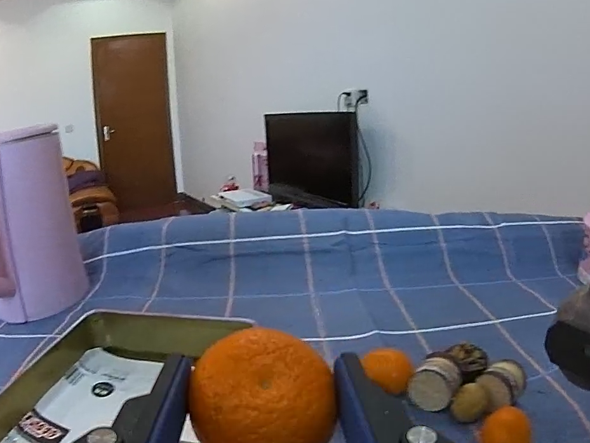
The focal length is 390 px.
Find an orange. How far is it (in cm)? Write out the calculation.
Location: (260, 391)
Edge pixels: (188, 401), (335, 401)
Size in the image = 335 - 188 = 147 px
Actual size: about 4.1 cm
Distance = focal length * actual size / size in the image = 390 * 4.1 / 147 = 10.9 cm
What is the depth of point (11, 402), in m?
0.21
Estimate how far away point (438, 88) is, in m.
1.27
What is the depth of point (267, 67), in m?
2.31
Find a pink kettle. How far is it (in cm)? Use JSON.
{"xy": [16, 236], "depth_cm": 35.3}
